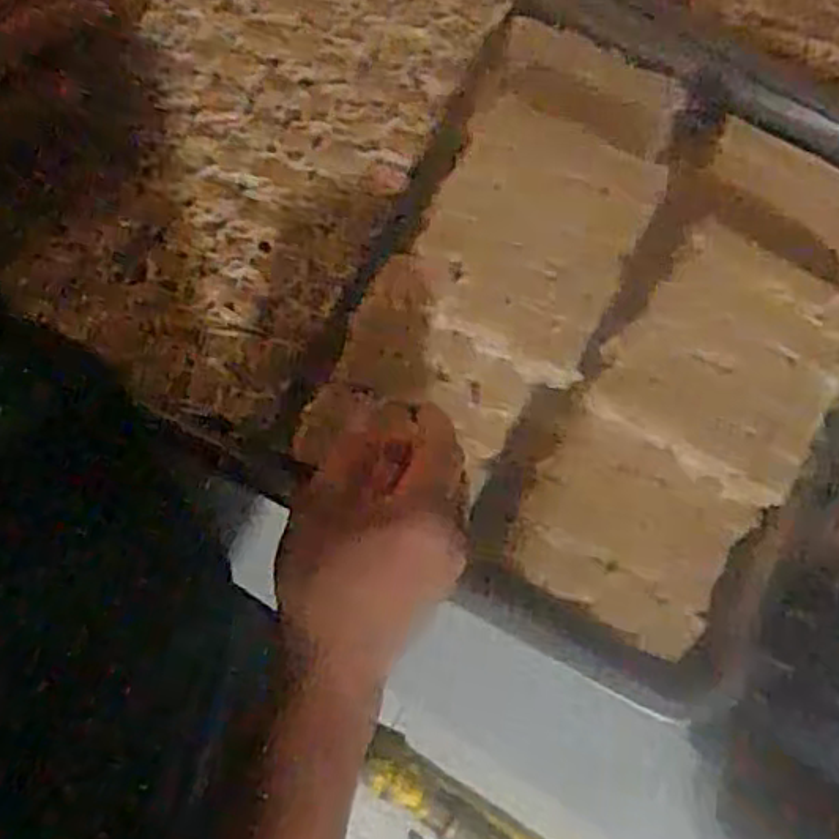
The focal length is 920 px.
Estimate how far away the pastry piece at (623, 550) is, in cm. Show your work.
Opposite edges: (533, 481), (719, 579)
Actual size ~ 12.8 cm
Apparent size = sqrt((719 - 533)**2 + (579 - 481)**2) = 210 px
Distance from the camera = focal length * actual size / apparent size = 920 * 12.8 / 210 = 56.1 cm
